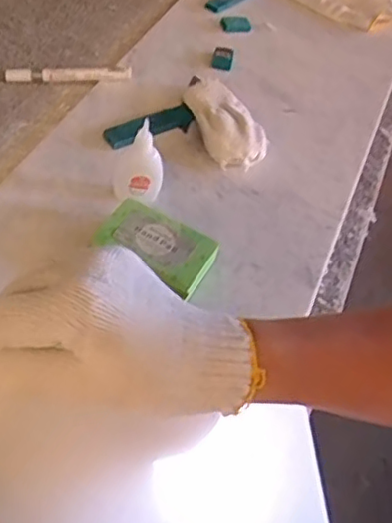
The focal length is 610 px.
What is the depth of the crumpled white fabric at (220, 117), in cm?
65.4
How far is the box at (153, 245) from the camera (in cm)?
52.7
